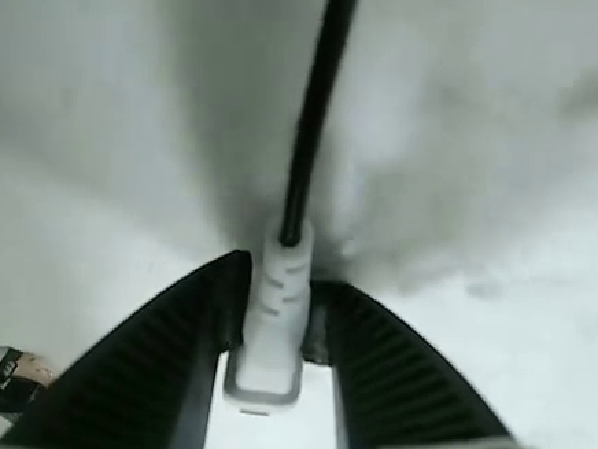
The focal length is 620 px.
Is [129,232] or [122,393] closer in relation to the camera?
[122,393]

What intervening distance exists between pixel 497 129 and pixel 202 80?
0.158 feet

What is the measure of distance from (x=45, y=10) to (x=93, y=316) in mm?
86

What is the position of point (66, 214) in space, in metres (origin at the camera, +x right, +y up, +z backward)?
(-0.052, 0.002, -0.139)

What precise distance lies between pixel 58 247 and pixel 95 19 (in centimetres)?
6.6

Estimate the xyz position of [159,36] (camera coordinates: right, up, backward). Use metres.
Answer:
(-0.023, 0.031, -0.100)

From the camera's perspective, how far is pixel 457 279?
0.119 m

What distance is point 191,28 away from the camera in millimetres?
97

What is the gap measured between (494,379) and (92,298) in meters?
0.097

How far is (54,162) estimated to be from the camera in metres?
0.128

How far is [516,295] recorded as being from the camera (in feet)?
0.385

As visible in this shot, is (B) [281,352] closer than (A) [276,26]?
No

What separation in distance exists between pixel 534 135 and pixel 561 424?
76 millimetres

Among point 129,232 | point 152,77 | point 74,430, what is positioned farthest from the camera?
point 129,232

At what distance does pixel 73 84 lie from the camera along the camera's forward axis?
112 millimetres

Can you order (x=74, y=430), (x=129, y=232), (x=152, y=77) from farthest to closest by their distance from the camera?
(x=129, y=232) → (x=152, y=77) → (x=74, y=430)

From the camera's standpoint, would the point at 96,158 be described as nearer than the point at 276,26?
No

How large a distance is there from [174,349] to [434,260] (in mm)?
49

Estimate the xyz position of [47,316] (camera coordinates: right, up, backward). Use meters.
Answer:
(-0.069, -0.025, -0.170)

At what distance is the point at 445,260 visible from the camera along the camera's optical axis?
0.116 metres

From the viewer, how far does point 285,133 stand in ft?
0.350

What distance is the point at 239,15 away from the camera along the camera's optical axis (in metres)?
0.093

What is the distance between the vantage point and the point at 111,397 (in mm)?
92
